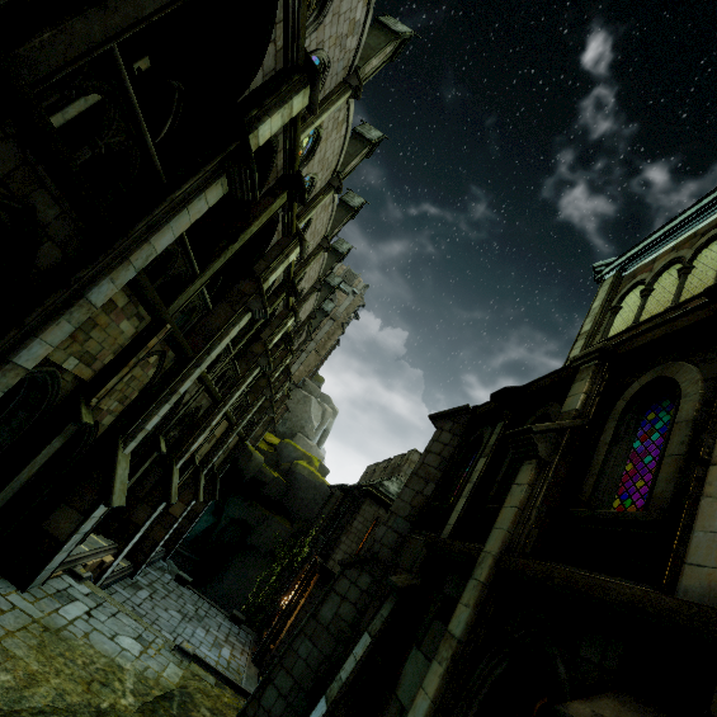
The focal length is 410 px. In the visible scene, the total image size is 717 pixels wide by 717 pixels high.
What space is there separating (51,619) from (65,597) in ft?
4.44

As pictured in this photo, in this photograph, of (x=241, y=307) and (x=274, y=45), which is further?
(x=241, y=307)

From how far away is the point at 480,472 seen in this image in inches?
301

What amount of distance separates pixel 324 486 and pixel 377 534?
25257 millimetres

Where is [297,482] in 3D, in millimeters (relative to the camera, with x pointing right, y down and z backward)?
(-5099, 10447, -34308)

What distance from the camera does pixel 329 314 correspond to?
47085 millimetres

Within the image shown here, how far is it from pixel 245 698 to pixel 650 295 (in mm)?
15137

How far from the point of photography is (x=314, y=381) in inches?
2189

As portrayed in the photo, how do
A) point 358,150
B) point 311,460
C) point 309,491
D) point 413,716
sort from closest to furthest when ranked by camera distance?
point 413,716, point 358,150, point 309,491, point 311,460

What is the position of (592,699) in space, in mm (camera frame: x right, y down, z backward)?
(1644, 2405, -2829)

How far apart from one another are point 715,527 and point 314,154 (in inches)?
779

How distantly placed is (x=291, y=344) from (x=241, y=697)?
50.0ft

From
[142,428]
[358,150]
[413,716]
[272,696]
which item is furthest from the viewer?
[358,150]

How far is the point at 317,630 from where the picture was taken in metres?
8.85

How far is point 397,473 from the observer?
79.8 feet

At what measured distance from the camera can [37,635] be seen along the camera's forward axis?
8.79 meters

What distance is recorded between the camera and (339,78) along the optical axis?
16728 millimetres

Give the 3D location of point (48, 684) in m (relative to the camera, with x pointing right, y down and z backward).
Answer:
(-5.74, 6.05, -7.75)

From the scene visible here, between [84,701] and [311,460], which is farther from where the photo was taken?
[311,460]

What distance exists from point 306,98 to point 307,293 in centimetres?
2477

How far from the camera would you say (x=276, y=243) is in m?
13.9

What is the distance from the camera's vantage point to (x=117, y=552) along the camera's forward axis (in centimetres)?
1545

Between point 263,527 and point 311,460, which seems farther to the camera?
point 311,460
